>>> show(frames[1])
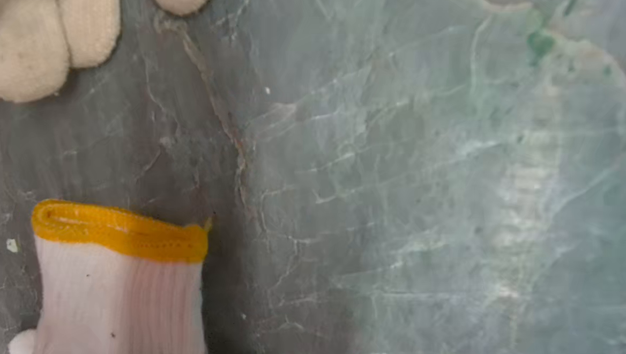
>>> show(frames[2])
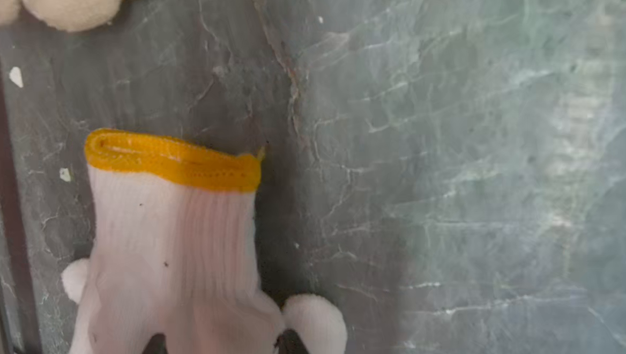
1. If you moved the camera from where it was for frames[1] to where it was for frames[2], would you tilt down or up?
down
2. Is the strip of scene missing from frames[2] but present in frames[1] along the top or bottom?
top
